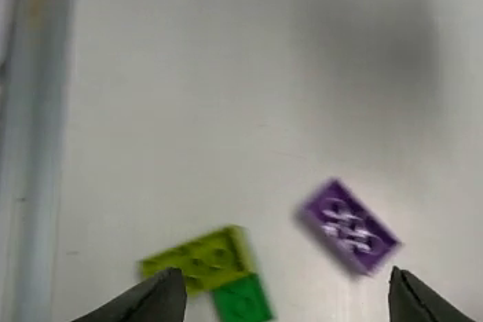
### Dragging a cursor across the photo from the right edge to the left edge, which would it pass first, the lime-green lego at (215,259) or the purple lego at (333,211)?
the purple lego

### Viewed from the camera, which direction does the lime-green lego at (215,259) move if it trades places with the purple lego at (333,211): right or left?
right

